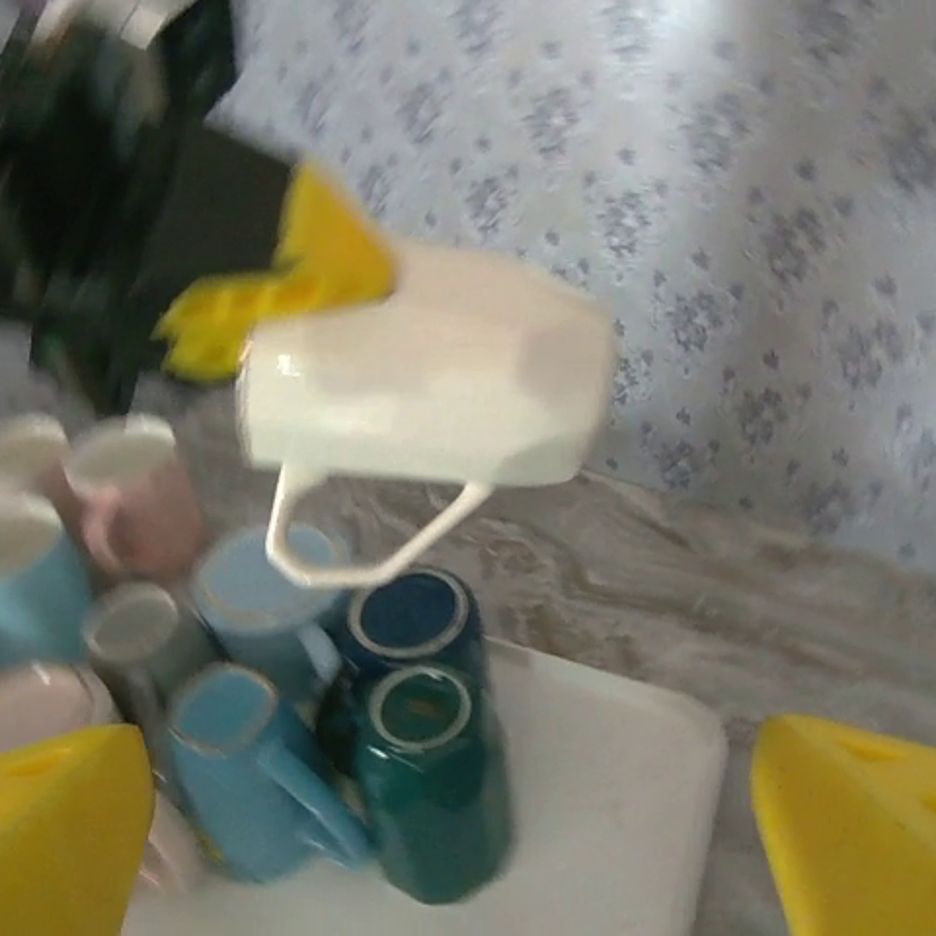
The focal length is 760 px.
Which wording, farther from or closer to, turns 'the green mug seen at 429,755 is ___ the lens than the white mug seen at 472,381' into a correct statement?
Farther from
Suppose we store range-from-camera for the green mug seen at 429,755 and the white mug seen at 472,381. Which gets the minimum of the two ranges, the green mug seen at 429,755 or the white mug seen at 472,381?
The white mug
